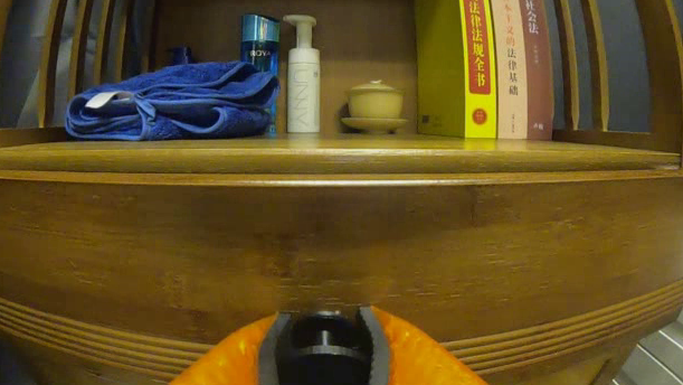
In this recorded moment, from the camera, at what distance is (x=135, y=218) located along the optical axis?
138 mm

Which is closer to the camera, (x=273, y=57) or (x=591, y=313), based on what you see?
(x=591, y=313)

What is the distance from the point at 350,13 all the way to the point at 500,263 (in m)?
0.493

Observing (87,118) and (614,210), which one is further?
(87,118)

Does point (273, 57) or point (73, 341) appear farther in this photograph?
point (273, 57)

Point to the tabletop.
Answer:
[316, 157]

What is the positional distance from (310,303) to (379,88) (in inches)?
14.05

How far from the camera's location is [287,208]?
142mm

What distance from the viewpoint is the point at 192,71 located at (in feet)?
1.028

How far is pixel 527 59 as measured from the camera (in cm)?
35.8

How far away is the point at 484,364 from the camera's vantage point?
0.167 meters

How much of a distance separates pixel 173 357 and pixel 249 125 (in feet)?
0.795

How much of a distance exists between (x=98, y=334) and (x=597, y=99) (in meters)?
0.457

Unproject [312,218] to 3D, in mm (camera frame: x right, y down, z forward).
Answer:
(-11, 12, 144)

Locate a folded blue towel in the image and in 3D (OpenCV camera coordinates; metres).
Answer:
(173, 103), at (-0.131, -0.079, 0.258)

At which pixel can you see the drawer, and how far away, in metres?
(316,249), 0.147 metres

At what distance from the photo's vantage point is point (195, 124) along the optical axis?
27.6 cm

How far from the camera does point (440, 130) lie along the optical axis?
1.433 ft

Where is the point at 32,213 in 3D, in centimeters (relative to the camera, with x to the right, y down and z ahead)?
(-15.0, 1.4, 13.2)

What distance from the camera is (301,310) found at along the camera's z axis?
0.504 feet

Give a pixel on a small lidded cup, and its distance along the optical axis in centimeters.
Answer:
[375,103], 44.7 centimeters

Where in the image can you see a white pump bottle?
(304, 80)
